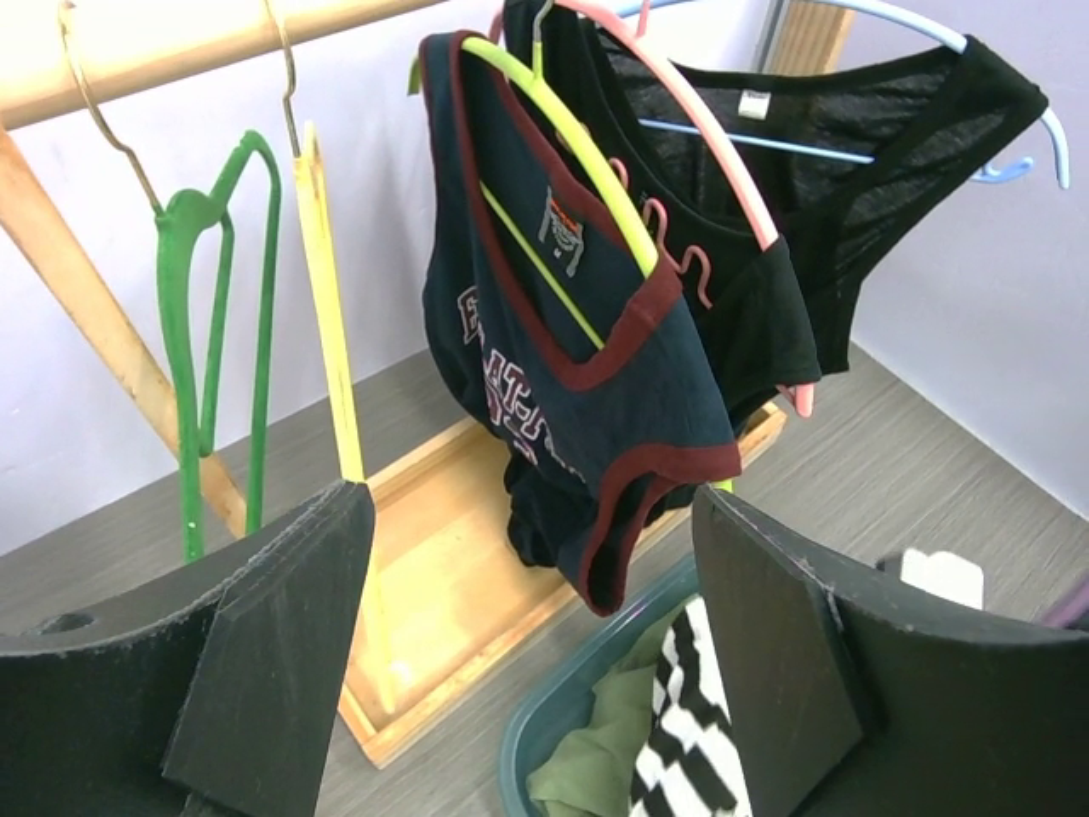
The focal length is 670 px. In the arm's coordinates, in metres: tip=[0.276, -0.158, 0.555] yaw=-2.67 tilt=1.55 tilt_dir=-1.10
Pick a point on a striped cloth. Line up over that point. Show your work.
Striped cloth: at (686, 775)
Spot straight below the gripper: below the image
Offset right in the image ~ 0.113 m
Offset up in the image ~ 0.010 m
Image right, in the arm's axes = (cos(yaw), sin(yaw)) = (cos(-2.67), sin(-2.67)) = (-0.891, -0.454)
Image up, in the arm's axes = (-sin(yaw), cos(yaw)) = (0.454, -0.891)
Move = offset right * image right + offset up * image up = 0.113 * (-0.891, -0.454) + 0.010 * (0.454, -0.891) = (-0.096, -0.060) m
Goal = tip + move = (0.276, -0.158) + (-0.096, -0.060) = (0.180, -0.218) m
Distance to move = sqrt((-0.096)**2 + (-0.060)**2) = 0.113 m
Lined up already (within 0.02 m)? 0.113 >= 0.02, so no
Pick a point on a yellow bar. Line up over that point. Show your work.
Yellow bar: at (138, 43)
Spot straight below the gripper: below the image
Offset right in the image ~ -0.139 m
Offset up in the image ~ 0.165 m
Image right, in the arm's axes = (cos(yaw), sin(yaw)) = (cos(-2.67), sin(-2.67)) = (-0.891, -0.454)
Image up, in the arm's axes = (-sin(yaw), cos(yaw)) = (0.454, -0.891)
Move = offset right * image right + offset up * image up = -0.139 * (-0.891, -0.454) + 0.165 * (0.454, -0.891) = (0.199, -0.084) m
Goal = tip + move = (0.276, -0.158) + (0.199, -0.084) = (0.475, -0.242) m
Distance to move = sqrt(0.199**2 + (-0.084)**2) = 0.216 m
Lined up already (within 0.02 m)? 0.216 >= 0.02, so no
